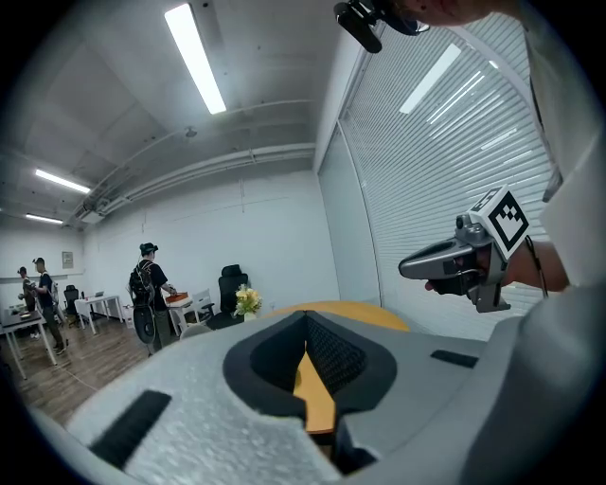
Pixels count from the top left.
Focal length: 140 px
Along the camera's viewing axis, the surface at [275, 213] is 2.4 m out.
The z-distance from the camera to the surface at [262, 131] is 2.3 m.
Measured point to point, the surface at [217, 208] and the surface at [258, 275] are 1.4 m apart.
